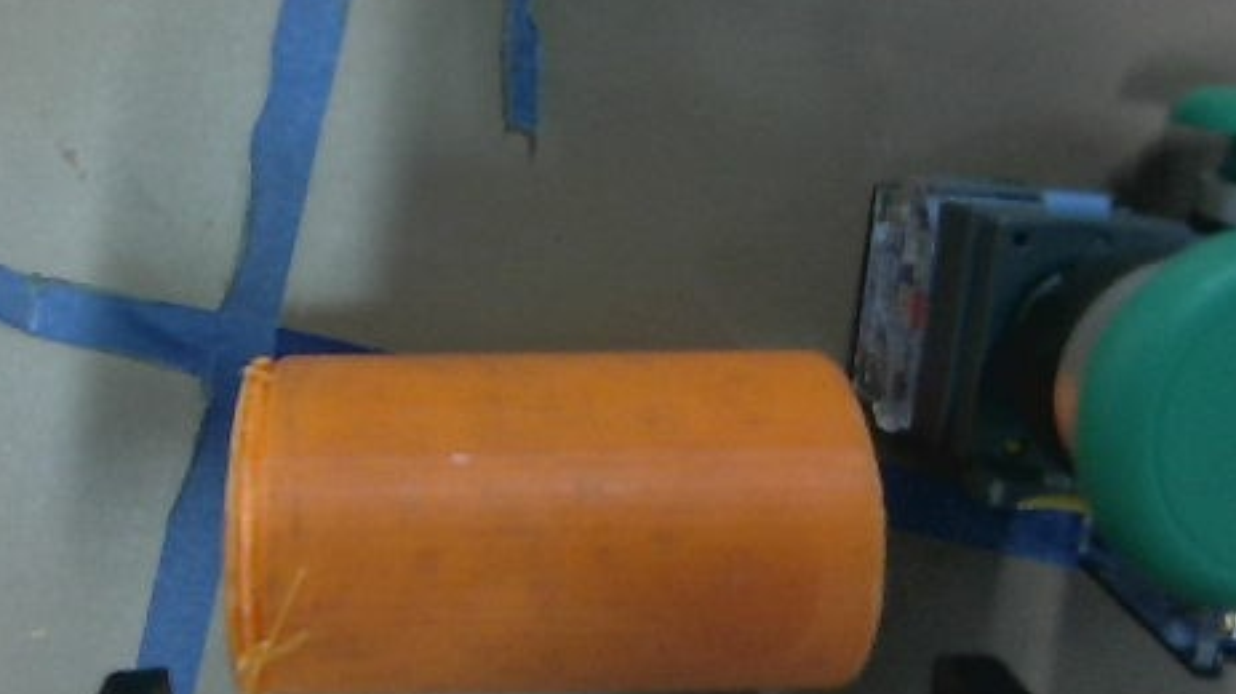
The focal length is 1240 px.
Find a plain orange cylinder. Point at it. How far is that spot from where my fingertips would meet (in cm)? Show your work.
Where the fingertips would meet: pixel (541, 691), depth ≈ 16.0 cm
Plain orange cylinder: pixel (559, 527), depth ≈ 15.1 cm
Ahead = object depth - fingertip depth = 15.1 - 16.0 = -0.9 cm
Right of the fingertips ≈ 0.2 cm
Down from the fingertips ≈ -2.3 cm
Total distance = √(ahead² + right² + down²) = √((-0.9)² + 0.2² + (-2.3)²) = 2.5 cm
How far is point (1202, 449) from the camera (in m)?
0.116
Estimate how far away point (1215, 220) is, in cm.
16.7
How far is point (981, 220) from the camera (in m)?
0.156
